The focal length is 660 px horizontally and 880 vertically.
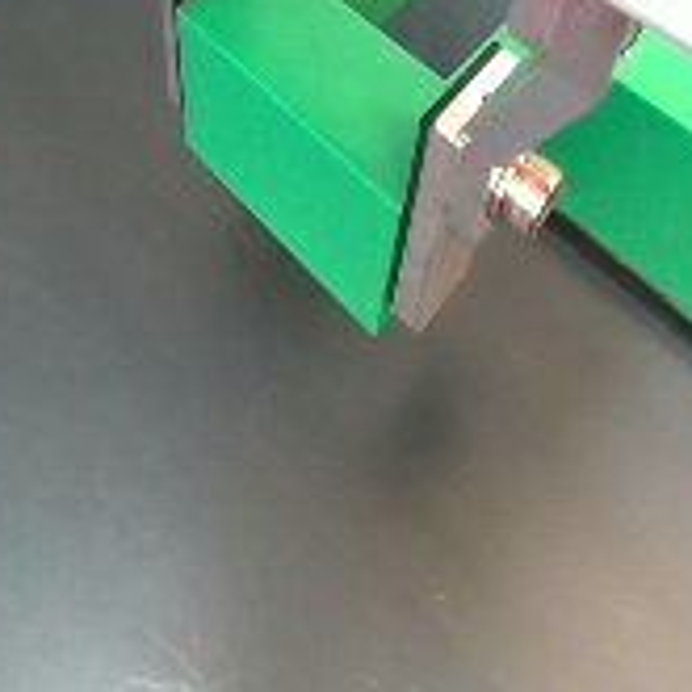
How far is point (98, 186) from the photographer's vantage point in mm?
232

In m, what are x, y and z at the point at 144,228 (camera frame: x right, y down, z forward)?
(-0.073, -0.032, 0.229)

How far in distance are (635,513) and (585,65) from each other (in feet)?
0.508

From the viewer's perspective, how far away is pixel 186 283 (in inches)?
8.85

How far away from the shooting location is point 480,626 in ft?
0.659

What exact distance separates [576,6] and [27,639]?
175mm

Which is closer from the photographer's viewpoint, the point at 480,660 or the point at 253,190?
the point at 253,190

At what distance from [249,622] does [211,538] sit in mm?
21

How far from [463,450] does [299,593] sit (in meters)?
0.064

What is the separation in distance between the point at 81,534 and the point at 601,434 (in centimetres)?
16.9

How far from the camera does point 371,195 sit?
12.9 centimetres

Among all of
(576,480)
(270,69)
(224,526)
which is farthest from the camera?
(576,480)

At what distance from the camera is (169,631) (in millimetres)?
184

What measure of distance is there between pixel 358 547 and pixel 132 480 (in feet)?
0.232

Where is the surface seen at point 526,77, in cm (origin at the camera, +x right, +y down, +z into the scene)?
(2.7, -3.1, 10.2)

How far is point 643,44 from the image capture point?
0.158 metres

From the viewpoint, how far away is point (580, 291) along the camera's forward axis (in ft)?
0.827

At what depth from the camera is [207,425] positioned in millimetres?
208

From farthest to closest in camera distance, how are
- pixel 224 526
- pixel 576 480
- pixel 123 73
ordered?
pixel 123 73
pixel 576 480
pixel 224 526

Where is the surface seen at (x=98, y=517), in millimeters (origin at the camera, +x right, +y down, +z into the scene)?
(-74, 39, 191)

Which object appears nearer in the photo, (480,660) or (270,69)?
(270,69)

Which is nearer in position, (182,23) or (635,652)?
(182,23)

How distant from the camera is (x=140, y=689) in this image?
6.97 inches
